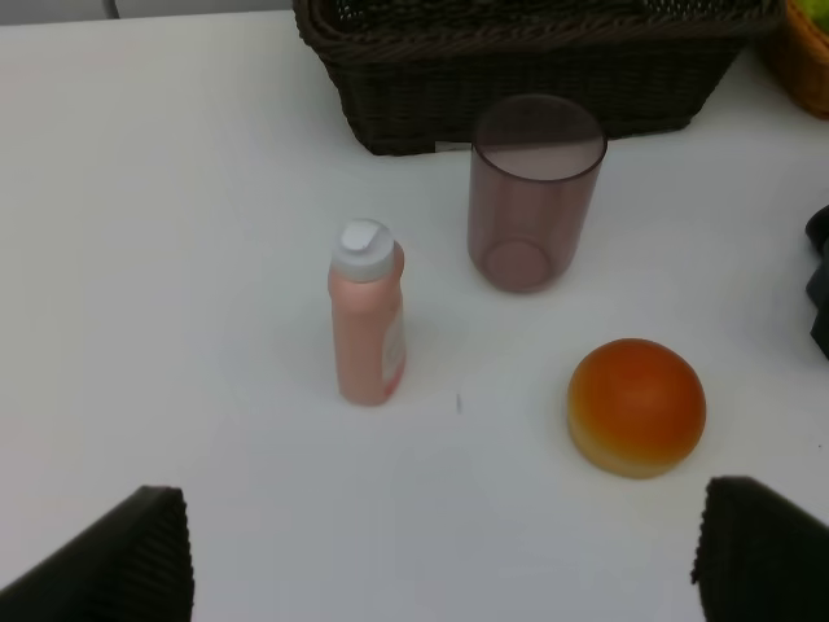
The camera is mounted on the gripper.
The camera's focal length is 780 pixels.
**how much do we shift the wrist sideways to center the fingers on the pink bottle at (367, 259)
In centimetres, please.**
From here, 2.5 cm left.

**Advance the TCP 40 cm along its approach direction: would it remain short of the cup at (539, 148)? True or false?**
false

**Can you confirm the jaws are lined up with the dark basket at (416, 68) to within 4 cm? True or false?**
true

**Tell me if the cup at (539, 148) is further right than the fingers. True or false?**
true

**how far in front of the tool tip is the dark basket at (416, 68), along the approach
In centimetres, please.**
Looks like 38.2 cm.

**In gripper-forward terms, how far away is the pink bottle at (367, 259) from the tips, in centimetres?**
21.2 cm.

